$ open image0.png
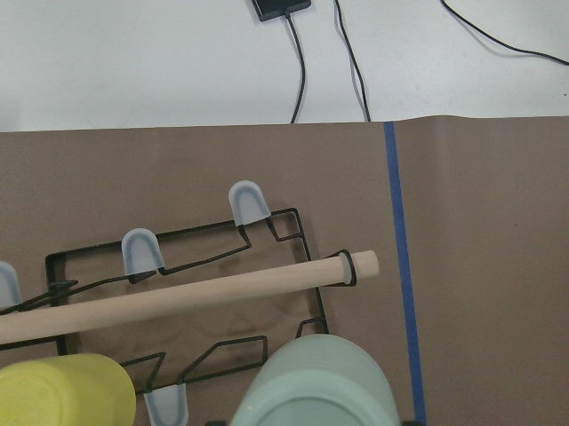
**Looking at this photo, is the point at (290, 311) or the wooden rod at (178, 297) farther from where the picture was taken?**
point at (290, 311)

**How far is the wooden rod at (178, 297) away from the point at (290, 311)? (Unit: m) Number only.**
0.189

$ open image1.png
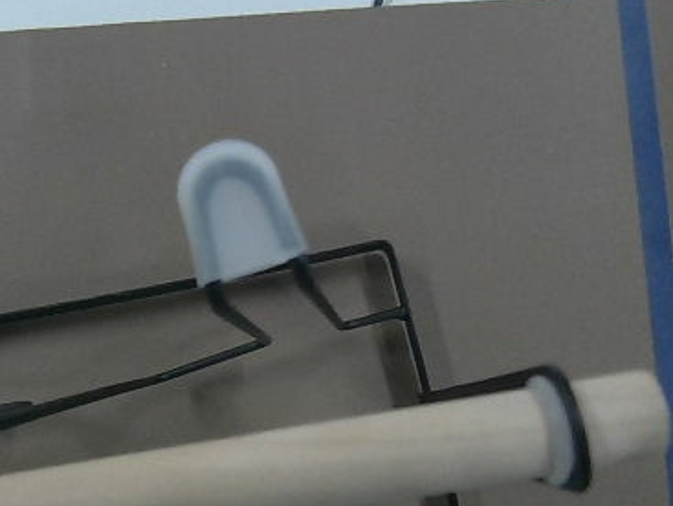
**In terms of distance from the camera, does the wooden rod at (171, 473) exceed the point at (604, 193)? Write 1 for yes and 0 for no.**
0

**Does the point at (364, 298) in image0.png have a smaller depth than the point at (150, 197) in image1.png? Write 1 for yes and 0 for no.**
0

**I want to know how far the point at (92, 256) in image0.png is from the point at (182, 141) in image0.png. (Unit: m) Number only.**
0.135

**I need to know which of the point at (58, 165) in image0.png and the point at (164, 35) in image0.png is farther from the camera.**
point at (164, 35) in image0.png

